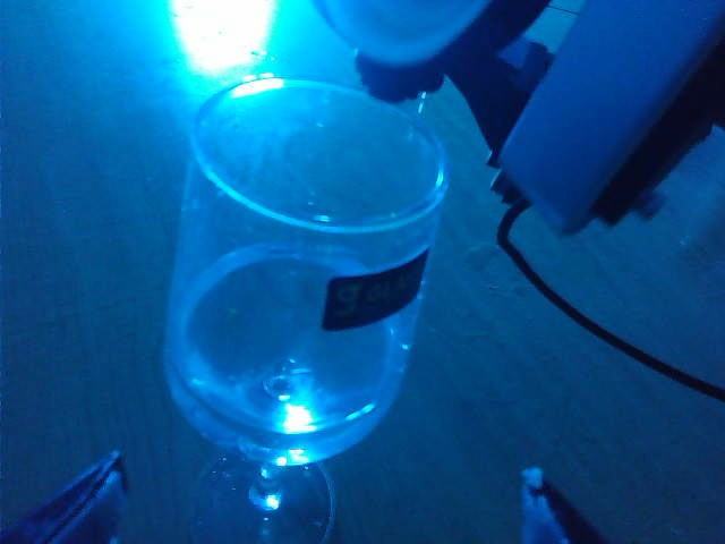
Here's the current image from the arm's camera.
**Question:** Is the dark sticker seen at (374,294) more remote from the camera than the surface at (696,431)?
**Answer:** Nope

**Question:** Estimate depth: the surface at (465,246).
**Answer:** 43.9 cm

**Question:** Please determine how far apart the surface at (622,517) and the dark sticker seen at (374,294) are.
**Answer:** 27.6 cm

